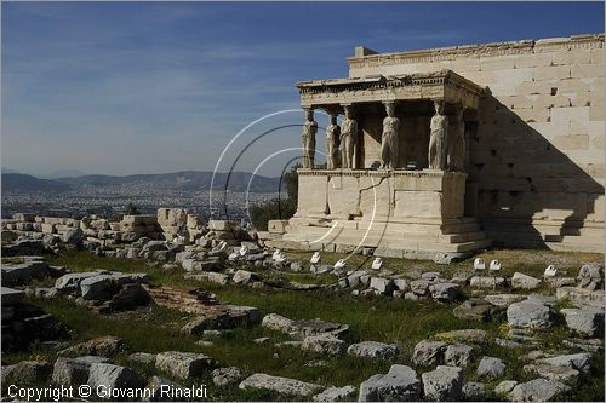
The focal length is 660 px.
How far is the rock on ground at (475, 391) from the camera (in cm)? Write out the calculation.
Edges: (462, 390), (485, 390)
Real size ≈ 21.2 cm
Size in pixels = 485 - 462 = 23 px
Distance = focal length * real size / size in pixels = 660 * 21.2 / 23 = 608.3 cm
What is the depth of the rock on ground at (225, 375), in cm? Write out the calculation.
Edges: (211, 377), (243, 375)
Real size ≈ 32.2 cm
Size in pixels = sqrt((243 - 211)^2 + (377 - 375)^2) = 32 px
Distance = focal length * real size / size in pixels = 660 * 32.2 / 32 = 664.1 cm
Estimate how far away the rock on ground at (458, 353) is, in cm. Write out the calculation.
Edges: (443, 354), (473, 354)
Real size ≈ 32.2 cm
Size in pixels = 473 - 443 = 30 px
Distance = focal length * real size / size in pixels = 660 * 32.2 / 30 = 708.4 cm
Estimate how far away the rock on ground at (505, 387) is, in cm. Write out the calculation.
Edges: (494, 392), (516, 381)
Real size ≈ 22.6 cm
Size in pixels = sqrt((516 - 494)^2 + (392 - 381)^2) = 25 px
Distance = focal length * real size / size in pixels = 660 * 22.6 / 25 = 596.6 cm
